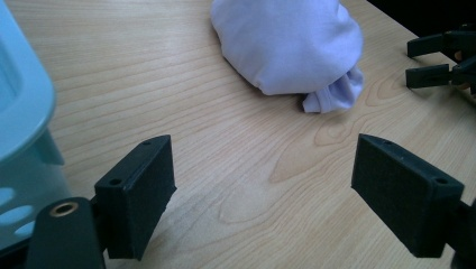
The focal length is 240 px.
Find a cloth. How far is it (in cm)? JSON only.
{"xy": [291, 42], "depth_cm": 16.6}
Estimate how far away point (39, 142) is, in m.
0.06
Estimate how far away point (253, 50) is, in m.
0.18
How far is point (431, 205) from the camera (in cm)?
6.4
